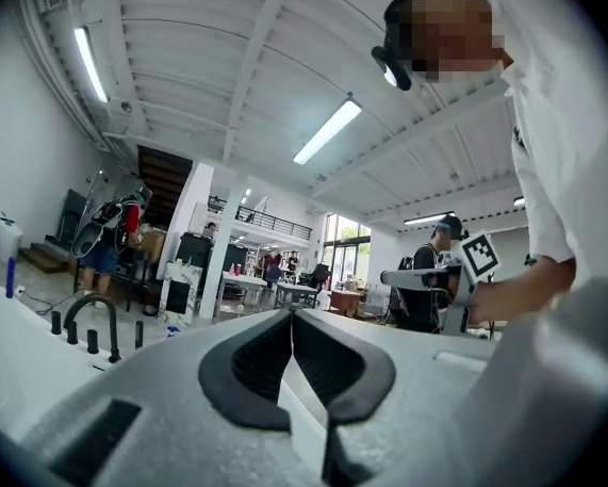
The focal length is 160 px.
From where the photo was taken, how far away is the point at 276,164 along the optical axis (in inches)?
109.98

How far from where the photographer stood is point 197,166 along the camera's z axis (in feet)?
8.11

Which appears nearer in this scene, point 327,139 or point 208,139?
point 327,139

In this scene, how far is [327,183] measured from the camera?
2951 mm

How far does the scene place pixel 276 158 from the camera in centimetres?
259.9

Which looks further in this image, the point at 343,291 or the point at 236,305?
the point at 343,291

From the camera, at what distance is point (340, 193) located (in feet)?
11.44

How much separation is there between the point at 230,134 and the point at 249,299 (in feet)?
9.88

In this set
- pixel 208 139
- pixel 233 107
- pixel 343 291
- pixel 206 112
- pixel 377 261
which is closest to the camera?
pixel 233 107

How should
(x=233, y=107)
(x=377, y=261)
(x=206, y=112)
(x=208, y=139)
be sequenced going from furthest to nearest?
(x=377, y=261)
(x=208, y=139)
(x=206, y=112)
(x=233, y=107)

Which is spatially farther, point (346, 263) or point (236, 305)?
point (346, 263)

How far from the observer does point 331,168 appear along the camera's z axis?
269.2cm

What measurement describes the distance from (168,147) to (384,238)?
21.343ft

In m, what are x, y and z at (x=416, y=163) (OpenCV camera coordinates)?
(1.805, -1.220, 2.097)

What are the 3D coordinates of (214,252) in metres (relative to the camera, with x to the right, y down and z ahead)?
(-1.478, 0.159, 2.439)

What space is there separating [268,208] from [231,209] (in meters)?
2.71

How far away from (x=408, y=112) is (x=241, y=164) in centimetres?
277.3

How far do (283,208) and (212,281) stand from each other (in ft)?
11.80

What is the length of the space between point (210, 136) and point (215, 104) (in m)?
0.74

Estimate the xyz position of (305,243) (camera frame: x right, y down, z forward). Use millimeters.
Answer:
(40, 1, 5655)

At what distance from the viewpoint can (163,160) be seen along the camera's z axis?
238.0 cm

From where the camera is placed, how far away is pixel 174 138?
199.0cm

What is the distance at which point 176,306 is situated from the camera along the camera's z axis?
173.5cm
